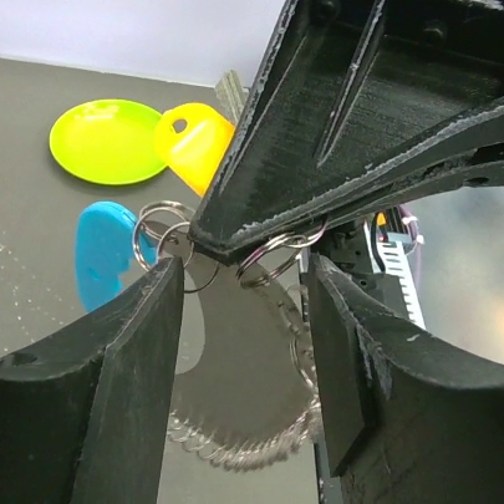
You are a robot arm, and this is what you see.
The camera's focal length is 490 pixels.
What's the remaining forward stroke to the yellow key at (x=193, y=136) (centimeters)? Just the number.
2.5
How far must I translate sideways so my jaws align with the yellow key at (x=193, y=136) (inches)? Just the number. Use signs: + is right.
-0.6
